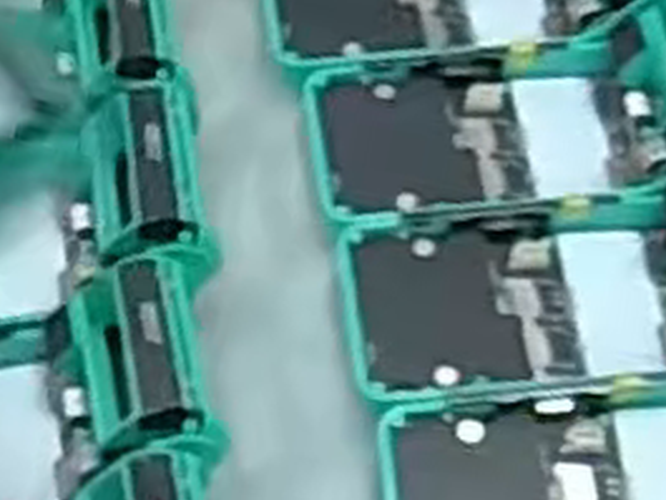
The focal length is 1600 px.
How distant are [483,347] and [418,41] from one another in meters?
0.140

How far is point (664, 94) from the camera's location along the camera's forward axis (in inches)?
23.37

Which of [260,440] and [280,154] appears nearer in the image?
[260,440]

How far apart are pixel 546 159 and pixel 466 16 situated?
0.074m

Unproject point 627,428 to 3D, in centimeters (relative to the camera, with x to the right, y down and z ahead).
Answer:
(10.4, 6.3, 55.8)

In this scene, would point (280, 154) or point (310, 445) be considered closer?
point (310, 445)

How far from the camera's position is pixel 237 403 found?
578mm

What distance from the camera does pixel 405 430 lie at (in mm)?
527

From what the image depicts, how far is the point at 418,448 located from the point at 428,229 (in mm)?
88

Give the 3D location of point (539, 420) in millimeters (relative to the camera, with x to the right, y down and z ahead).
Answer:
(69, 57, 534)

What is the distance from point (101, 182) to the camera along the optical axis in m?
0.596

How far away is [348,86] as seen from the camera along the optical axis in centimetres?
61.2

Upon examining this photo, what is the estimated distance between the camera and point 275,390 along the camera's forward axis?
572mm

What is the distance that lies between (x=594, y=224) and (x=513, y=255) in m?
0.032

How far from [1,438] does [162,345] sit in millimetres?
83

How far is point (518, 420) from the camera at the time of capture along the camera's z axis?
0.534 metres

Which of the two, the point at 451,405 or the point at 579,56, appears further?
the point at 579,56

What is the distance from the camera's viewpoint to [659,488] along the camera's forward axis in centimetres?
54.1

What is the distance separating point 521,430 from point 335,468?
0.064 metres

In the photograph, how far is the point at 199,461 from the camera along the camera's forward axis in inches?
20.44

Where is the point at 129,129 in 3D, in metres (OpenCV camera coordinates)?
(-0.074, -0.044, 0.589)
